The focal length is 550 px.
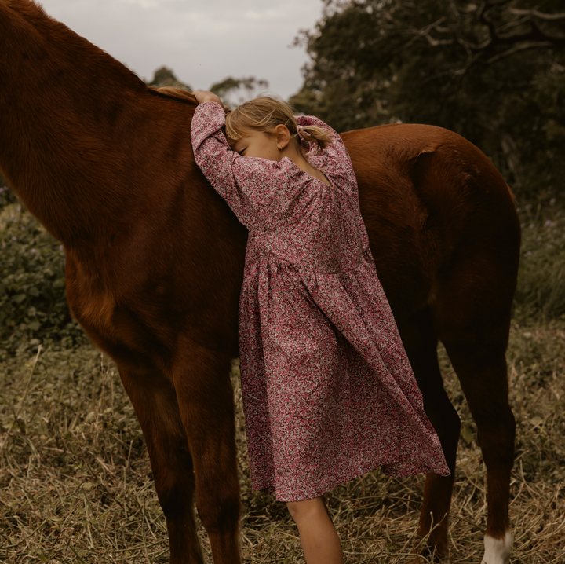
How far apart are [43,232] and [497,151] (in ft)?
51.0

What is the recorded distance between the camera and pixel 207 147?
179cm

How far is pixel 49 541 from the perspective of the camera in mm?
2467

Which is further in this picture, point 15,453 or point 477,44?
point 477,44

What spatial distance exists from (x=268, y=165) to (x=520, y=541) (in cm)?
219

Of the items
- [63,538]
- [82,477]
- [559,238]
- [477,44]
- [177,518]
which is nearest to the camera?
[177,518]

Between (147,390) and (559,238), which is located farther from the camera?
(559,238)

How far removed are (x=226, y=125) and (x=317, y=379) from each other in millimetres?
904

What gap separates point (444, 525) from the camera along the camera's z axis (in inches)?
102

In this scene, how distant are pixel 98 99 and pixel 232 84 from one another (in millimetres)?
29257

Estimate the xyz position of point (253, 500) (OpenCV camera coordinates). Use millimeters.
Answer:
(-146, 1117, 2820)

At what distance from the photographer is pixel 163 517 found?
2678 millimetres

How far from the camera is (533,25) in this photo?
9961 mm

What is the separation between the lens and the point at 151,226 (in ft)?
5.68

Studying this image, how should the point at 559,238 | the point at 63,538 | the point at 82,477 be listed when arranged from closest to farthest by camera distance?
the point at 63,538
the point at 82,477
the point at 559,238

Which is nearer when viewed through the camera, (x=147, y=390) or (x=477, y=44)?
(x=147, y=390)

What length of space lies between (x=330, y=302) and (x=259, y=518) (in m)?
1.52

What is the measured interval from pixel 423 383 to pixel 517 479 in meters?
0.91

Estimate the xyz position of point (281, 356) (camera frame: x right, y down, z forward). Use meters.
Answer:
(0.00, 0.23, 1.74)

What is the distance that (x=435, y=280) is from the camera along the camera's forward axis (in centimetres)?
244

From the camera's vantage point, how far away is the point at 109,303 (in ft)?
5.63

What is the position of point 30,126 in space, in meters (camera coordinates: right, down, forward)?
(-0.80, -0.49, 1.75)

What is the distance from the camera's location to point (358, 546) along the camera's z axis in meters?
2.52
